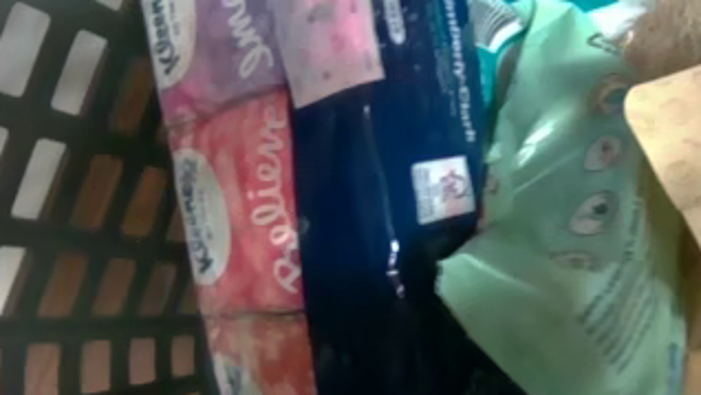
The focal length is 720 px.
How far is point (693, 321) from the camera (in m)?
0.160
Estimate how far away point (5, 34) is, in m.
0.194
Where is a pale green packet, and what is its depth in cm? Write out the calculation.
Location: (556, 285)
Edge pixels: (459, 249), (675, 263)
Size in pixels = √((675 - 459)² + (263 - 249)²) = 216 px
True size ≈ 4.7 cm
Distance from the camera = focal length × true size / size in pixels = 720 × 4.7 / 216 = 15.7 cm
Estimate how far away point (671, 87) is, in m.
0.144
